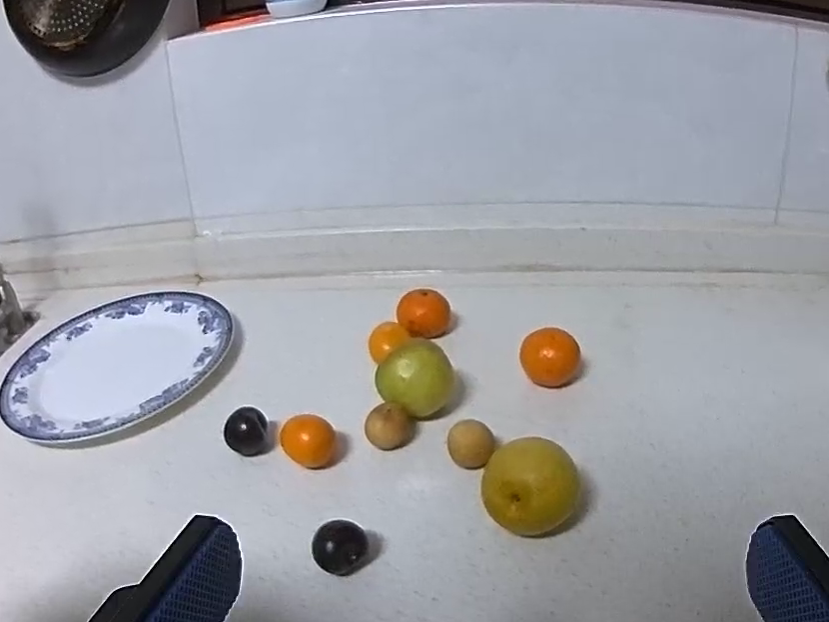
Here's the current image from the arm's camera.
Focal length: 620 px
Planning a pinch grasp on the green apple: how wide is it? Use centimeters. About 4.7 centimetres.
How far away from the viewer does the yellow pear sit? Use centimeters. The depth is 28.5 centimetres.
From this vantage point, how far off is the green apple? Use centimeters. Roughly 36.8 centimetres.
